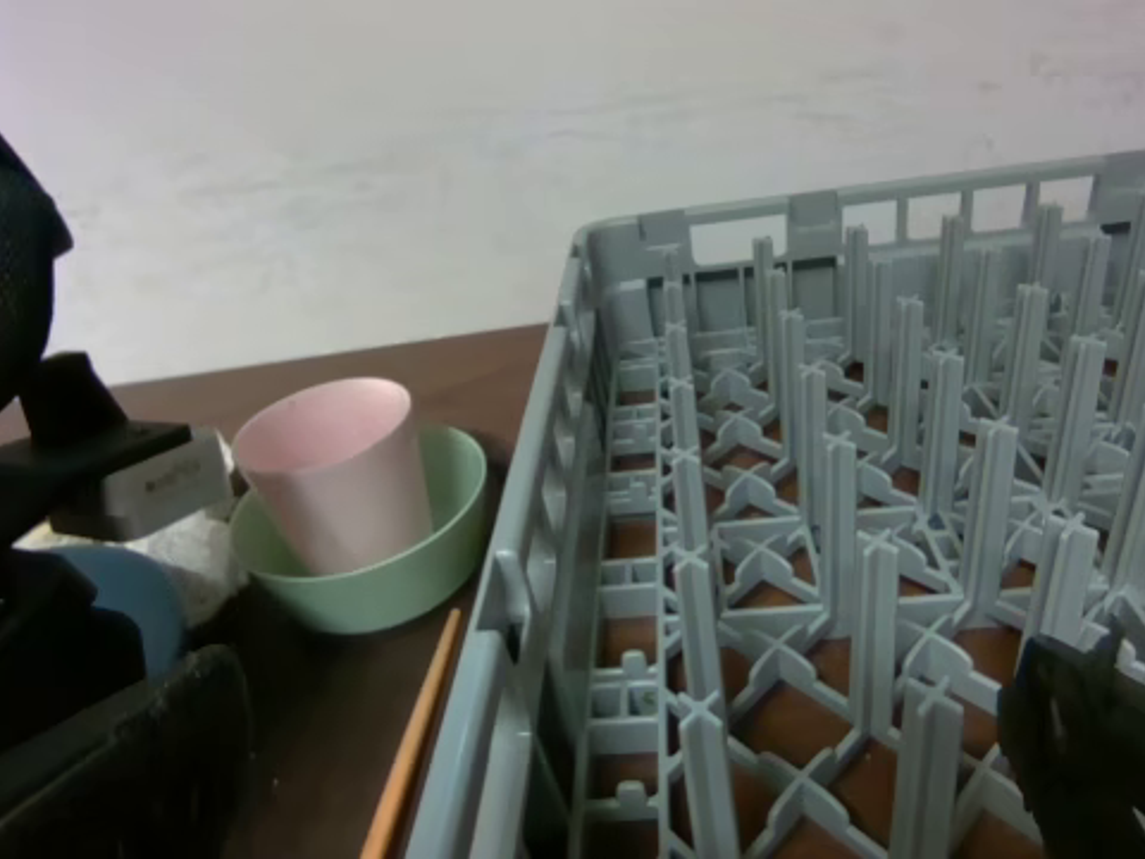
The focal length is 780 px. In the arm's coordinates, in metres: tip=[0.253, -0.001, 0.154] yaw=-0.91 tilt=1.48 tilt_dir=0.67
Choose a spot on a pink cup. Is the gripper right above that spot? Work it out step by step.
Pink cup: pixel (337, 504)
Going straight down, the gripper lands: below the image
Offset right in the image ≈ -0.126 m
Offset up in the image ≈ 0.185 m
Image right, in the arm's axes = (cos(yaw), sin(yaw)) = (cos(-0.91), sin(-0.91)) = (0.614, -0.790)
Image up, in the arm's axes = (-sin(yaw), cos(yaw)) = (0.790, 0.614)
Move = offset right · image right + offset up · image up = -0.126 · (0.614, -0.790) + 0.185 · (0.790, 0.614) = (0.069, 0.213) m
Goal = tip + move = (0.253, -0.001) + (0.069, 0.213) = (0.322, 0.212) m
Length of the move = √(0.069² + 0.213²) = 0.224 m
Lined up (within 0.02 m)? 0.224 ≥ 0.02, so no
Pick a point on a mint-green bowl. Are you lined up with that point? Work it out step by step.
Mint-green bowl: pixel (370, 592)
Going straight down, the gripper lands: below the image
Offset right in the image ≈ -0.122 m
Offset up in the image ≈ 0.175 m
Image right, in the arm's axes = (cos(yaw), sin(yaw)) = (cos(-0.91), sin(-0.91)) = (0.614, -0.790)
Image up, in the arm's axes = (-sin(yaw), cos(yaw)) = (0.790, 0.614)
Move = offset right · image right + offset up · image up = -0.122 · (0.614, -0.790) + 0.175 · (0.790, 0.614) = (0.063, 0.204) m
Goal = tip + move = (0.253, -0.001) + (0.063, 0.204) = (0.316, 0.203) m
Length of the move = √(0.063² + 0.204²) = 0.214 m
Lined up (within 0.02 m)? 0.214 ≥ 0.02, so no
